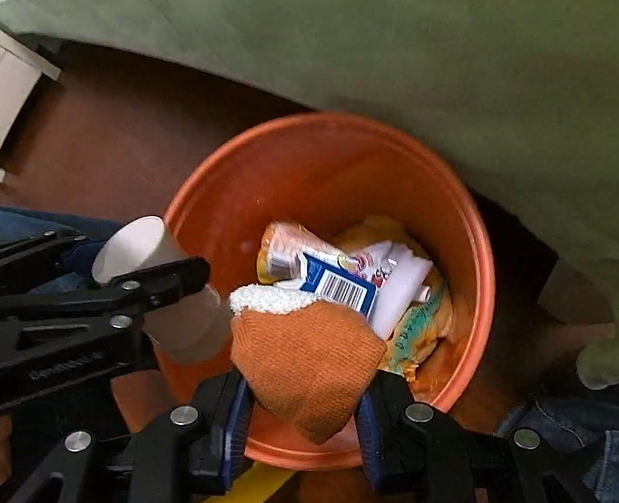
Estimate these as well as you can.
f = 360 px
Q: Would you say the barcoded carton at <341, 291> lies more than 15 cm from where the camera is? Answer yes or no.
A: Yes.
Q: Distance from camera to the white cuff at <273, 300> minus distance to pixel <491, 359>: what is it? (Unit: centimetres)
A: -31 cm.
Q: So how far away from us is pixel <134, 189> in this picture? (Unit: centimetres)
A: 72 cm.
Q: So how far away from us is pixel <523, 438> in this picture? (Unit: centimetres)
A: 6 cm.
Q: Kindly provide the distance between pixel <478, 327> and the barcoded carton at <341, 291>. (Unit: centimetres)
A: 13 cm.
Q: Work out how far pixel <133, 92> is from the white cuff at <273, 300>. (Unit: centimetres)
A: 98 cm.
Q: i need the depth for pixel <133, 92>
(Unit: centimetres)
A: 83 cm.
